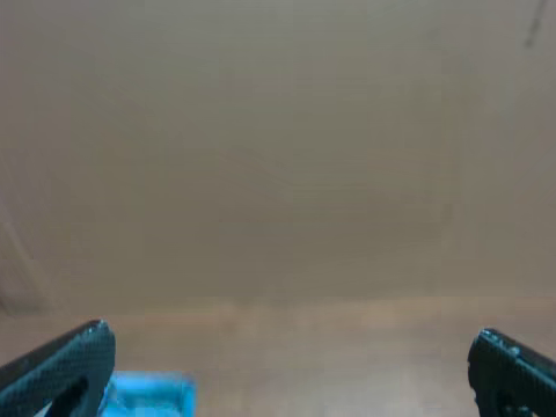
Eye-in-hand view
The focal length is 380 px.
> Of the point at column 319, row 289 and the point at column 253, row 101, is the latter farther from the camera?
a) No
b) Yes
a) No
> Please determine whether the point at column 455, row 268 is closer to the camera than the point at column 527, row 169.
a) Yes
b) No
b) No
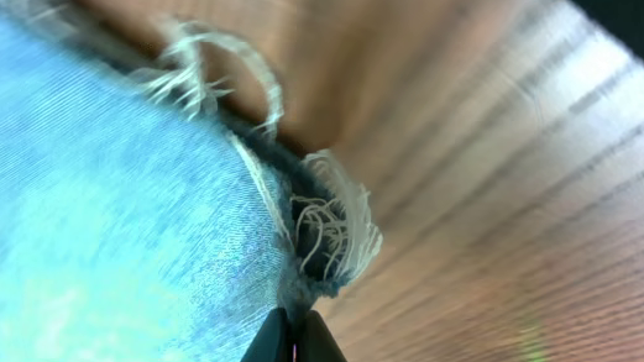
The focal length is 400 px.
> Of the point at column 244, row 255 and the point at column 113, row 302, is the latter farther from the camera?
a) No
b) Yes
b) Yes
> Please determine whether the point at column 268, row 179 is closer to the camera than the point at column 459, row 329.
a) Yes
b) No
a) Yes
